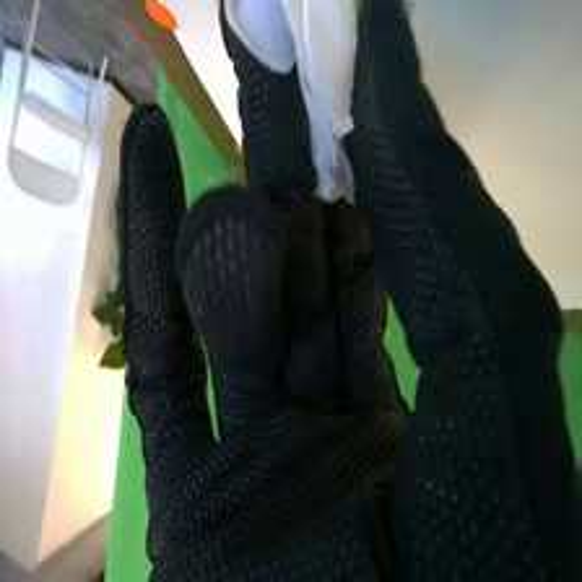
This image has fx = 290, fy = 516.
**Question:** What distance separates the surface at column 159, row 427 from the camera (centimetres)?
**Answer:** 10.2

